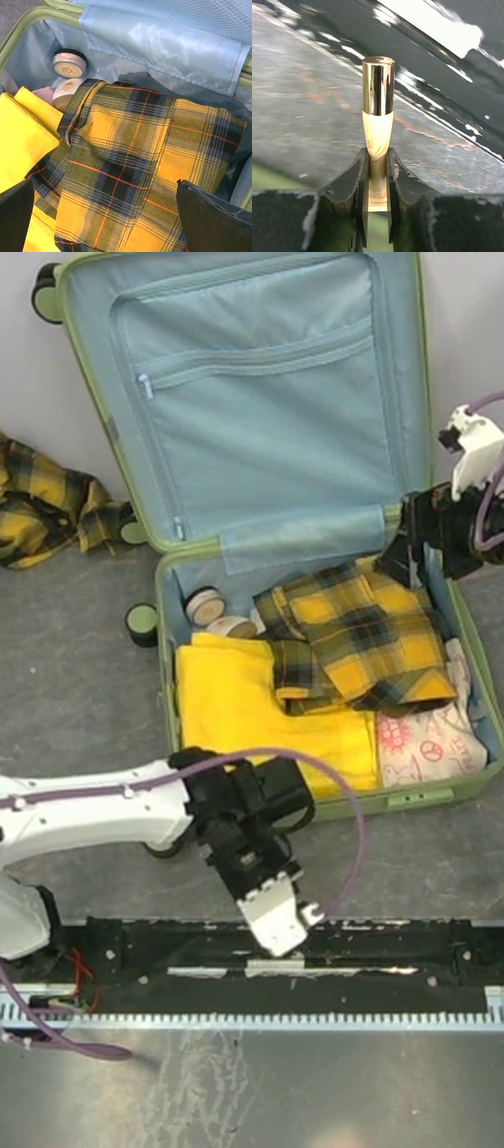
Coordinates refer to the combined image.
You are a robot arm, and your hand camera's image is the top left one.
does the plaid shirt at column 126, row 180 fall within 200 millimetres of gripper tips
Yes.
